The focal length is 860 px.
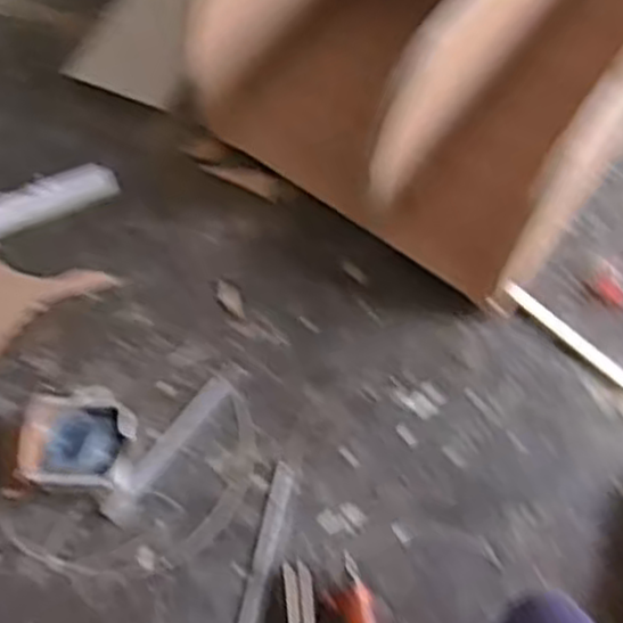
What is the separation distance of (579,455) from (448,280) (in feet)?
1.21

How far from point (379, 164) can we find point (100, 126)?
1.879ft

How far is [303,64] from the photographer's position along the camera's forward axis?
1.52 metres

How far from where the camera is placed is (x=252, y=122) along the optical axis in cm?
159.8

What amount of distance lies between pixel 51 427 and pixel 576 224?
982 mm

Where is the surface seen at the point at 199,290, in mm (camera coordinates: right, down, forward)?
(-199, -42, 1563)

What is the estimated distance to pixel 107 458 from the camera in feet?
4.54

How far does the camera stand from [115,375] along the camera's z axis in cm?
149.9

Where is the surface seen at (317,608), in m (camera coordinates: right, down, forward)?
(0.011, 0.436, 1.347)

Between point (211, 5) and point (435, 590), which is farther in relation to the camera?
point (211, 5)

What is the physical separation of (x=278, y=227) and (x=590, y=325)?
1.956 ft

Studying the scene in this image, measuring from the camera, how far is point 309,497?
143.5 cm

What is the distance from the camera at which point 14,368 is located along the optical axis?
1516 mm

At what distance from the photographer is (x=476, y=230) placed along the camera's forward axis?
155.7 centimetres

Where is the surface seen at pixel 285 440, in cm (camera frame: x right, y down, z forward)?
(-4.1, 20.7, 146.6)

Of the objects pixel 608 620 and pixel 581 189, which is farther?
pixel 581 189

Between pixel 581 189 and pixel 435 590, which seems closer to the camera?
pixel 435 590

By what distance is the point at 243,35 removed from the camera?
1.54 meters

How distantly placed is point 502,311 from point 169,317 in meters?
0.59

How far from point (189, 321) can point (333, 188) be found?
1.163 feet

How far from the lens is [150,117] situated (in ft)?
5.52
